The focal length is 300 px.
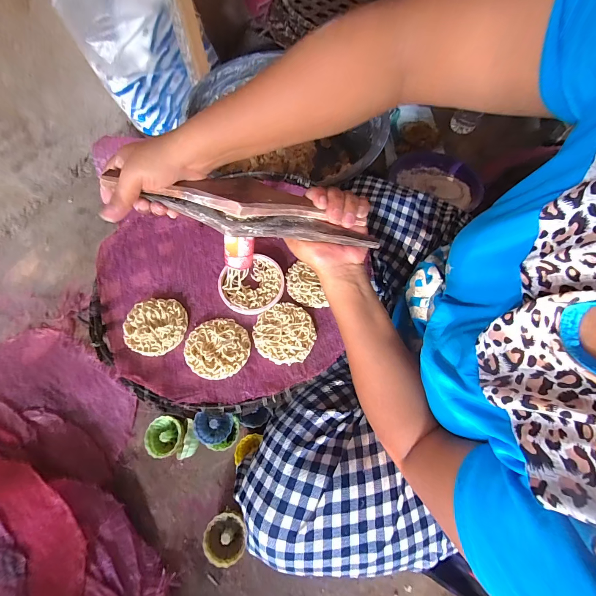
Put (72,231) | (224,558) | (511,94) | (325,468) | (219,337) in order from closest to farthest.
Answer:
(511,94) → (325,468) → (219,337) → (224,558) → (72,231)

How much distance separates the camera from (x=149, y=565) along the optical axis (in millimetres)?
455

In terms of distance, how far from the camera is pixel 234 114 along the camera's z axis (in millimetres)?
271

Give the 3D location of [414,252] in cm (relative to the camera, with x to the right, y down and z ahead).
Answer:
(18.8, -7.3, 48.8)

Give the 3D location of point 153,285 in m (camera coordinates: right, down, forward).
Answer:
(-0.200, -0.017, 0.419)

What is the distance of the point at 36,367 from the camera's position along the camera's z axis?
0.580 metres

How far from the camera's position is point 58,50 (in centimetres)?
62.3

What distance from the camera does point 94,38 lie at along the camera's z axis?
0.582 metres

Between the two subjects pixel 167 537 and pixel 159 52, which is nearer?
pixel 167 537

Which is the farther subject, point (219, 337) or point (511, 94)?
point (219, 337)

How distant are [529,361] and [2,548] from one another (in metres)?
0.689

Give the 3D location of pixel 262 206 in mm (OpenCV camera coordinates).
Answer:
(-36, -91, 302)

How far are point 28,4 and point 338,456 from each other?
920 mm

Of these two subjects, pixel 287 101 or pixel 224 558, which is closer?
pixel 287 101

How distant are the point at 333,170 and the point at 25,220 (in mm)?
725

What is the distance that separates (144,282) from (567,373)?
1.478 ft

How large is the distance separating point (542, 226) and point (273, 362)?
0.287 meters

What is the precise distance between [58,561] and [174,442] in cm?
19.9

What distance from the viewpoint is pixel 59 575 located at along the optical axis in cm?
42.0

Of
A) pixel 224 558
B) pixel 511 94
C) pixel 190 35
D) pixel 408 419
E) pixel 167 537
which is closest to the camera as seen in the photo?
pixel 511 94

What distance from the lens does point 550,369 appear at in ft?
0.652

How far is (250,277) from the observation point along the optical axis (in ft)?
1.382

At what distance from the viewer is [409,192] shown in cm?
53.8
